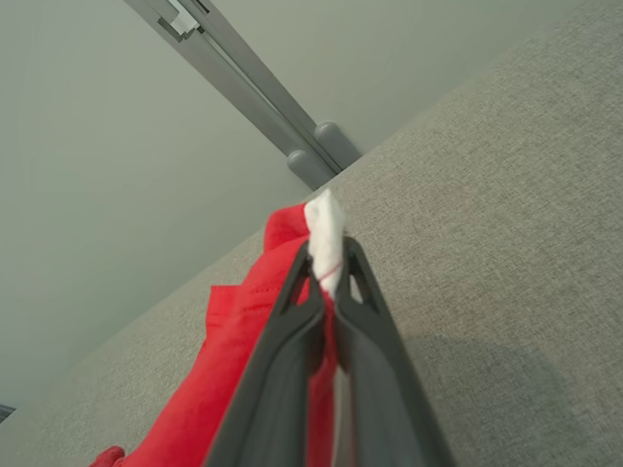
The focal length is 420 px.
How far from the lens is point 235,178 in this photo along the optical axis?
26.16 inches

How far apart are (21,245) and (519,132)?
754mm

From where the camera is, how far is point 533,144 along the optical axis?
23.6cm

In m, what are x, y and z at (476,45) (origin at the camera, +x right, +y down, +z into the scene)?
(0.232, -0.264, 0.576)

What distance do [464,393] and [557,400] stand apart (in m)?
0.036

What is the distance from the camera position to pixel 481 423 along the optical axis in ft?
0.566

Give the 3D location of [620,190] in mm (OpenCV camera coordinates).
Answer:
(145, -20, 193)

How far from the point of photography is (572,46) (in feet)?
0.870

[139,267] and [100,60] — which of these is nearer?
[100,60]

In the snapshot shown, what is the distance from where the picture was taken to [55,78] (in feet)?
1.693

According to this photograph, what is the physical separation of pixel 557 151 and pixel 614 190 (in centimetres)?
3.9

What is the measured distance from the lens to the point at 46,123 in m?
0.555

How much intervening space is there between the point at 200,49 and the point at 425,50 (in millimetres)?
305

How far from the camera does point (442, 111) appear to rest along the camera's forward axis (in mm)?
300

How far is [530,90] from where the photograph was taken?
261 millimetres

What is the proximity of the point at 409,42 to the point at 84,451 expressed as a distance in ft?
1.879

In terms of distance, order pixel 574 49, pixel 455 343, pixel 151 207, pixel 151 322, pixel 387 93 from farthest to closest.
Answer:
1. pixel 151 207
2. pixel 387 93
3. pixel 151 322
4. pixel 574 49
5. pixel 455 343

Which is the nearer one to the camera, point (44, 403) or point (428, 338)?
point (428, 338)

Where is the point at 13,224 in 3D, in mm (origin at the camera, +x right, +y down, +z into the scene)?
(-471, -14, 660)

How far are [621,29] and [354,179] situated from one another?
7.59 inches

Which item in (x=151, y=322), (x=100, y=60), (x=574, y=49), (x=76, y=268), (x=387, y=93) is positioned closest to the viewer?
(x=574, y=49)

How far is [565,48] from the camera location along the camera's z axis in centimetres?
26.8
